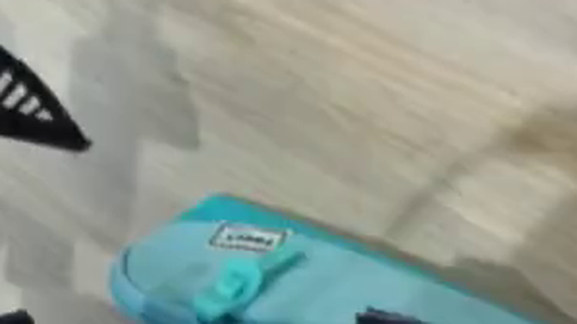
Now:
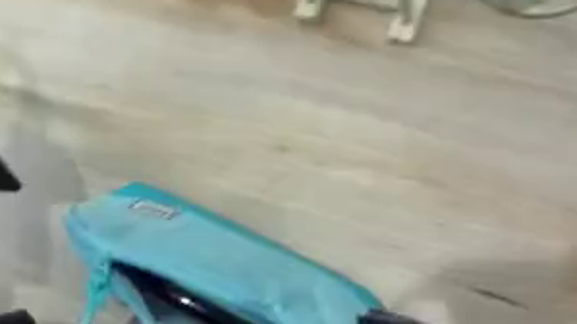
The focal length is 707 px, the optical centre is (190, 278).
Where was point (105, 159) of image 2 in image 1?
[232, 86]
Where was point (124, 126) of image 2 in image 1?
[271, 39]
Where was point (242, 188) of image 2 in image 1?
[441, 186]
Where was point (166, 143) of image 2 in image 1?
[333, 83]
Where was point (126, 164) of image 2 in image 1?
[262, 103]
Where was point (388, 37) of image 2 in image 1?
out of view
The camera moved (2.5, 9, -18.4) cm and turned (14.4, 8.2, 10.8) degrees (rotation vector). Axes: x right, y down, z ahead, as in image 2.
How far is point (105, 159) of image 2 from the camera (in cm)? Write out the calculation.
Match in image 1: (232, 86)
Lens distortion: small
Without the rotation = (232, 86) rotated by (-14.4, -8.2, -10.8) degrees = (112, 272)
Parallax in y = 272 − 159 = 113 px
Pixels from centre = 272 − 278 = -6 px
Depth = (focal length × move down − pixels from centre × move ahead) / parallax = (707 × 9 − (-6) × (-18.4)) / 113 = (6363 − 110.4) / 113 = 6252.6 / 113 = 55.3 cm
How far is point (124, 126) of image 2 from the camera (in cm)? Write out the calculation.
Match in image 1: (271, 39)
Lens distortion: small
Without the rotation = (271, 39) rotated by (-14.4, -8.2, -10.8) degrees = (141, 224)
Parallax in y = 224 − 126 = 98 px
Pixels from centre = 224 − 278 = -54 px
Depth = (focal length × move down − pixels from centre × move ahead) / parallax = (707 × 9 − (-54) × (-18.4)) / 98 = (6363 − 993.6) / 98 = 5369.4 / 98 = 54.8 cm
